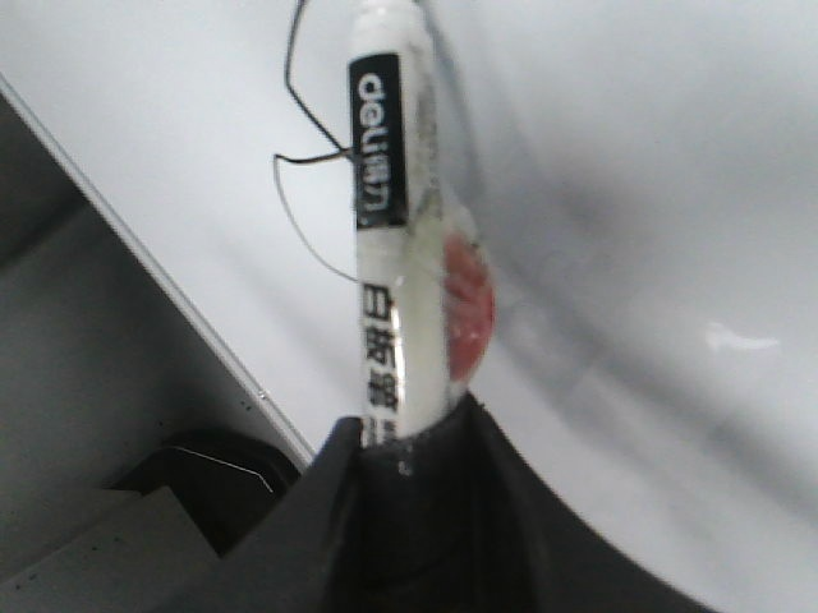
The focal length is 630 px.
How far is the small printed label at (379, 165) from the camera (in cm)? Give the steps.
True size ~ 2.8 cm
Edges: (374, 55), (382, 225)
Size in pixels = sqrt((382 - 374)**2 + (225 - 55)**2) = 170 px
Depth = focal length * true size / size in pixels = 630 * 2.8 / 170 = 10.4 cm
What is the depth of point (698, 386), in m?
0.127
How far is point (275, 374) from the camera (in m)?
0.304
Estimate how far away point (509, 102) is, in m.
0.123
